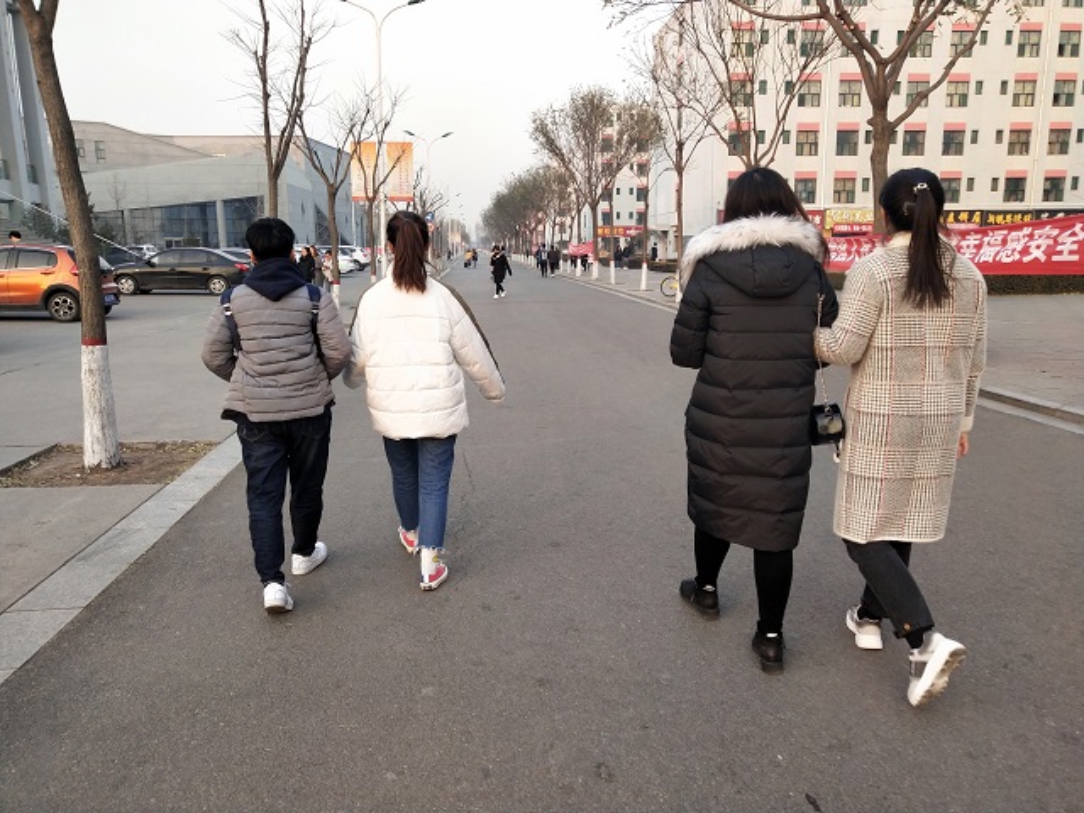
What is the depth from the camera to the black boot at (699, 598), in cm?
382.3
